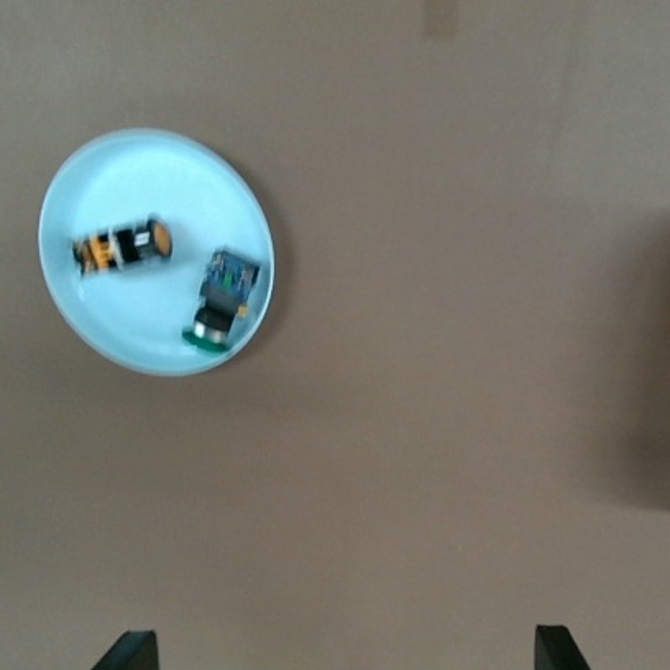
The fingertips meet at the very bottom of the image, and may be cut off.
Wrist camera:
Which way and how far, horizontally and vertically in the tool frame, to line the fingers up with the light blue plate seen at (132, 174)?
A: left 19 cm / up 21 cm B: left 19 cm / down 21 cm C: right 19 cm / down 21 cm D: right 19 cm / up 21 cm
A

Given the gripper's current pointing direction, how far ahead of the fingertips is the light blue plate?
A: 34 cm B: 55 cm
A

